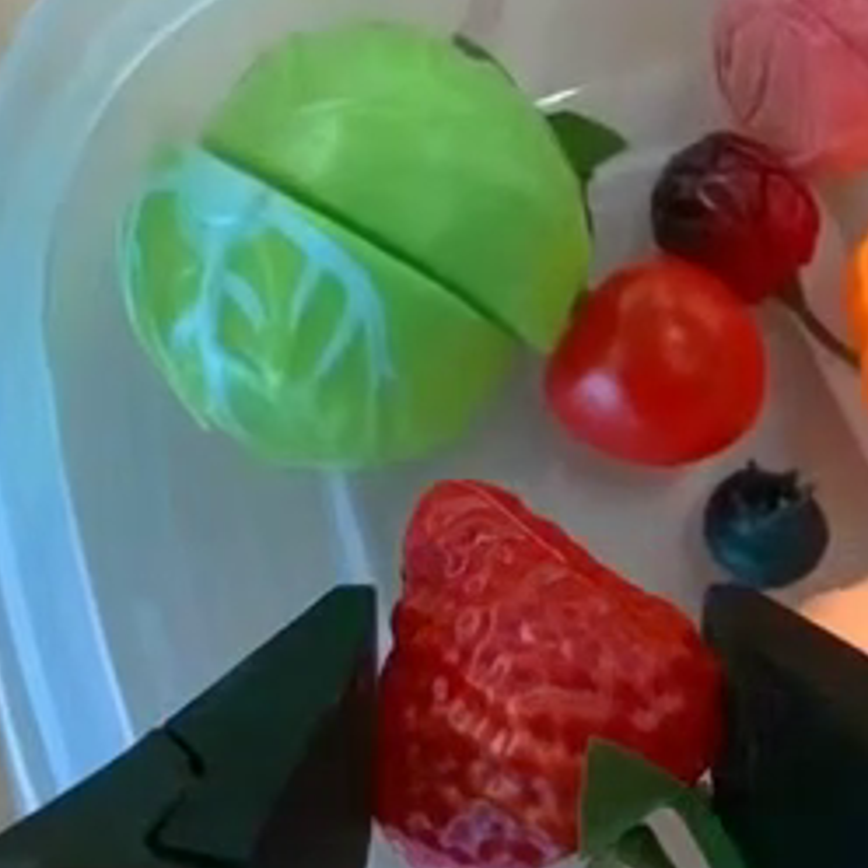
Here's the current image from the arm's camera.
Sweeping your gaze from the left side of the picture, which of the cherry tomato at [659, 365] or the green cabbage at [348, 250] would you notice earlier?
The green cabbage.
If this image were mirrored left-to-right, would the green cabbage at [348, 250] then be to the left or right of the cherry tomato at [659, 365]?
Right.
